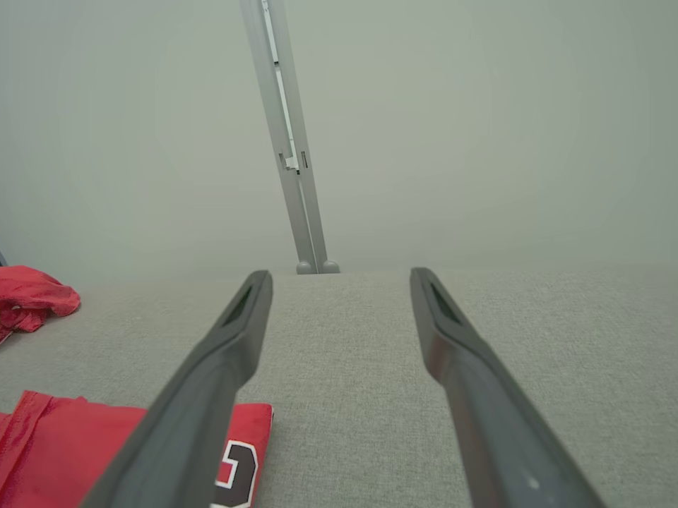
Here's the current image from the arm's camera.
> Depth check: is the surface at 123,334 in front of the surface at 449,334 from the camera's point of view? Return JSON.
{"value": false}
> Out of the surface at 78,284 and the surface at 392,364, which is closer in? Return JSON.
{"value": "surface at 392,364"}
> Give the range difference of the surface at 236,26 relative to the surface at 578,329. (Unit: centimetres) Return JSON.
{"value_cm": 33.3}
